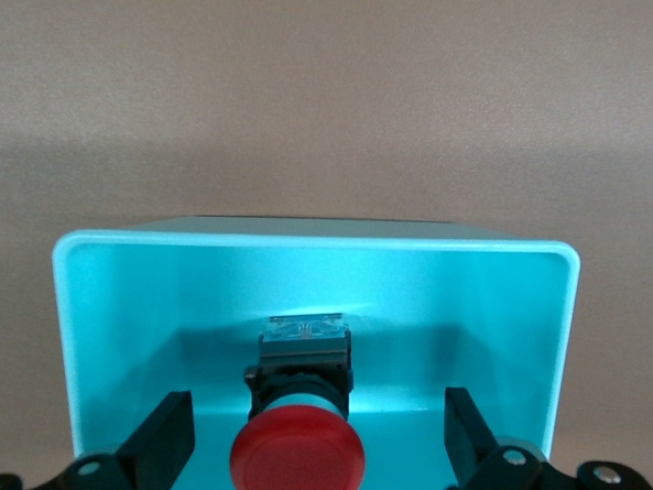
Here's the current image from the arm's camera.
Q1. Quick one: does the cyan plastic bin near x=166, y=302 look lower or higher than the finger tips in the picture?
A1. Higher.

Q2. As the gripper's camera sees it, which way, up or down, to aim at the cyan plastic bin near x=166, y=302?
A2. Up.

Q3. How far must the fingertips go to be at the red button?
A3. 2 inches.

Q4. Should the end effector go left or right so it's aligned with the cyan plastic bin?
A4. Left.

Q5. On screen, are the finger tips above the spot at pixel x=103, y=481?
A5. Yes.

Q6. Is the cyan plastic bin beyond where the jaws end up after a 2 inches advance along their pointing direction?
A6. No.

